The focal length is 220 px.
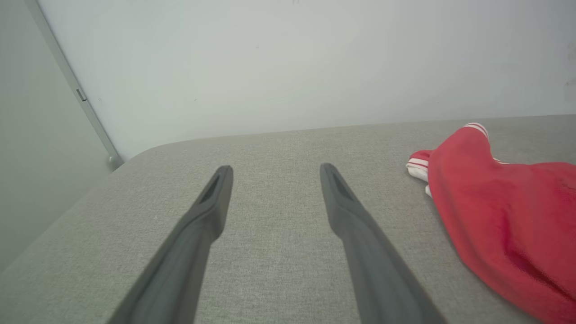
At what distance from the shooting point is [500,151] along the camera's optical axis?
308 mm

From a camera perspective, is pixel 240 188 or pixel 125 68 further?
pixel 125 68

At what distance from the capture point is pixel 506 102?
592 mm

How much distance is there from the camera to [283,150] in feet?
1.267

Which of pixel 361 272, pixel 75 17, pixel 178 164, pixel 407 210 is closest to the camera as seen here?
pixel 361 272

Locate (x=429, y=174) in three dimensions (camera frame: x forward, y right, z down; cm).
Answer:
(24.9, 16.3, 2.3)

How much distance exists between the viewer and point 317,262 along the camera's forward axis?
0.200 meters

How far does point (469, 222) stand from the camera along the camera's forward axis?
0.588ft

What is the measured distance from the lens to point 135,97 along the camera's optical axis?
655 millimetres

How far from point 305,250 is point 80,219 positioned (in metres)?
0.327

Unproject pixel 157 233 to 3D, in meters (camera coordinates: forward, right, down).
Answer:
(0.254, -0.151, 0.093)

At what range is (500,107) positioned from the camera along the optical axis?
1.972ft

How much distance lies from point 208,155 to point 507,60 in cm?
77.1

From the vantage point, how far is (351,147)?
14.43 inches

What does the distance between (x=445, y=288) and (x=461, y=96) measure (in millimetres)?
616

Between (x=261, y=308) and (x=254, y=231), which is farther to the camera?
(x=254, y=231)

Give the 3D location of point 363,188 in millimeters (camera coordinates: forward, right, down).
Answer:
(274, 96, 42)

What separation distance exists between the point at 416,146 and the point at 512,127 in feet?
0.669

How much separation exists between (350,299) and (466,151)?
0.193 metres

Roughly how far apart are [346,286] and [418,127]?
1.136ft

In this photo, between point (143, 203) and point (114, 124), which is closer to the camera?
point (143, 203)

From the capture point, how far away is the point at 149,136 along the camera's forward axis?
724mm

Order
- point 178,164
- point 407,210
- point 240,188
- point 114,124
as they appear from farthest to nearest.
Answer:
1. point 114,124
2. point 178,164
3. point 240,188
4. point 407,210
